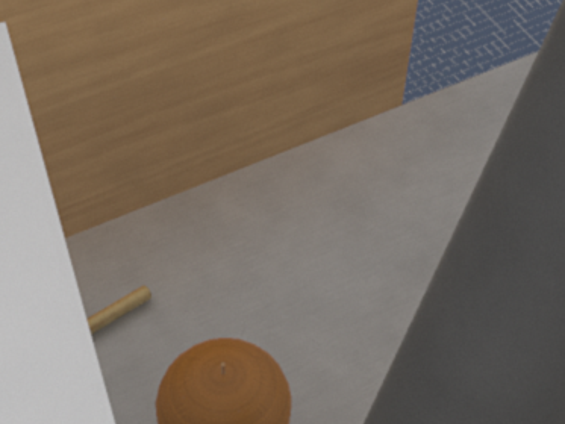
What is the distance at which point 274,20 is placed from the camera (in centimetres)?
116.3

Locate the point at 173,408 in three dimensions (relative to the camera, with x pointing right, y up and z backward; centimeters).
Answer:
(-6.4, -11.6, -66.3)

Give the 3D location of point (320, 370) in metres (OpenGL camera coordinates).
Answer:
(0.026, -0.108, -0.755)

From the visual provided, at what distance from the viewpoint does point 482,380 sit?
0.354 metres

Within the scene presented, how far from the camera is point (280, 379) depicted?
68.0cm

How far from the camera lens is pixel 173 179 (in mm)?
1269

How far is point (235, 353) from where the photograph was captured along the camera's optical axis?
674 mm

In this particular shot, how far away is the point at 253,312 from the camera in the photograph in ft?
2.569

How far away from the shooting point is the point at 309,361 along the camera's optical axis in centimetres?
75.9

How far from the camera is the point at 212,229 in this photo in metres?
0.829

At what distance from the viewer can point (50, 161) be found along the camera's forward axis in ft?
3.766
